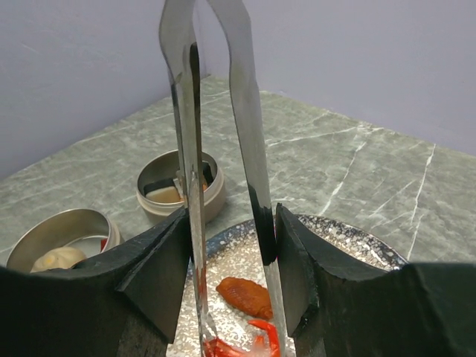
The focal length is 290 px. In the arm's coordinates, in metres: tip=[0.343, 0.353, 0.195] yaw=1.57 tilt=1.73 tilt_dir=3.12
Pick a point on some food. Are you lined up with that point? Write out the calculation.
Food: pixel (243, 294)
Where the gripper would land, going straight down: (258, 342)
Gap right in the picture ≈ -0.013 m
Gap up in the picture ≈ 0.041 m
Picture right, in the arm's axes = (cos(yaw), sin(yaw)) = (cos(1.57), sin(1.57)) = (0.001, 1.000)
Picture up, in the arm's axes = (-sin(yaw), cos(yaw)) = (-1.000, 0.001)
Move = gap right · picture right + gap up · picture up = -0.013 · (0.001, 1.000) + 0.041 · (-1.000, 0.001) = (-0.041, -0.013) m
Target = tip + move = (0.343, 0.353) + (-0.041, -0.013) = (0.302, 0.340) m
Distance to move = √((-0.041)² + (-0.013)²) = 0.043 m
Lined up (within 0.02 m)? 0.043 ≥ 0.02, so no
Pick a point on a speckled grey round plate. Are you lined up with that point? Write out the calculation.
Speckled grey round plate: pixel (233, 249)
Where the gripper would land, going straight down: (258, 342)
Gap right in the picture ≈ -0.026 m
Gap up in the picture ≈ 0.102 m
Picture right, in the arm's axes = (cos(yaw), sin(yaw)) = (cos(1.57), sin(1.57)) = (0.001, 1.000)
Picture up, in the arm's axes = (-sin(yaw), cos(yaw)) = (-1.000, 0.001)
Move = gap right · picture right + gap up · picture up = -0.026 · (0.001, 1.000) + 0.102 · (-1.000, 0.001) = (-0.102, -0.026) m
Target = tip + move = (0.343, 0.353) + (-0.102, -0.026) = (0.241, 0.327) m
Distance to move = √((-0.102)² + (-0.026)²) = 0.105 m
Lined up (within 0.02 m)? 0.105 ≥ 0.02, so no
